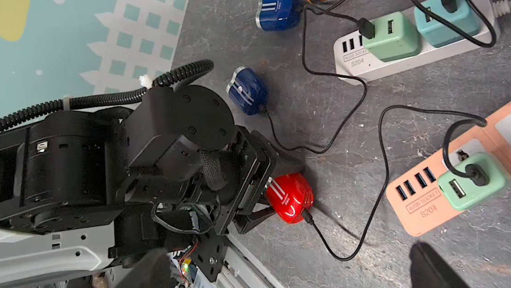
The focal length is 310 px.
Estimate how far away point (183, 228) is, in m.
0.503
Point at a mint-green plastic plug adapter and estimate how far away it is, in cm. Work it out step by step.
Pixel: (395, 44)
Edge pixels: (385, 15), (396, 59)
Size in pixels = √((396 - 385)² + (59 - 15)²) = 45 px
Real size ≈ 4.2 cm
Distance = focal length · real size / size in pixels = 310 · 4.2 / 45 = 28.9 cm
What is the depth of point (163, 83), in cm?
23.7
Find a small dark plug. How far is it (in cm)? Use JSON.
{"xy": [364, 26], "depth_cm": 27.6}
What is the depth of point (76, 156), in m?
0.232
